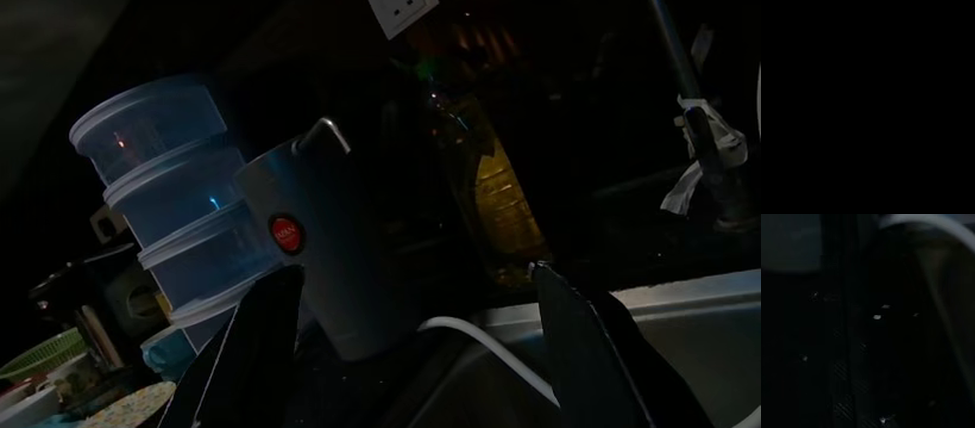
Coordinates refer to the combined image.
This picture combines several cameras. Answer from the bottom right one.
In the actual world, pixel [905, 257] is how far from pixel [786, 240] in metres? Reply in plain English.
Taking depth into account, pixel [905, 257] and pixel [786, 240] are 0.088 metres apart.

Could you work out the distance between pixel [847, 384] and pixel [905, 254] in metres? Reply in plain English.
The vector from pixel [847, 384] to pixel [905, 254] has a length of 0.250 metres.

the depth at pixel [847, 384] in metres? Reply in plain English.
The distance between the lens and pixel [847, 384] is 0.099 metres.

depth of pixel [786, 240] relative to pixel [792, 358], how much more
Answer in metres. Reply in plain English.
The depth gap between pixel [792, 358] and the farther pixel [786, 240] is 0.052 metres.

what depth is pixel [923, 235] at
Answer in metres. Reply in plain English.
The scene depth at pixel [923, 235] is 0.386 metres.

